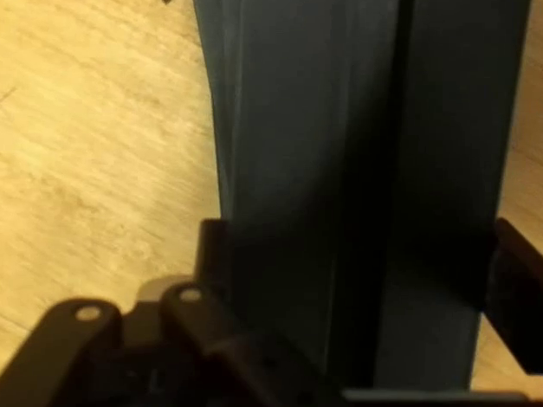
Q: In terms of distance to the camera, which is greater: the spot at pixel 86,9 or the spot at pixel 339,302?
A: The spot at pixel 86,9
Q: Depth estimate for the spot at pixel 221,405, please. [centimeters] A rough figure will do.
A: 10 cm
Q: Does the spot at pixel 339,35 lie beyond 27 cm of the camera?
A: No
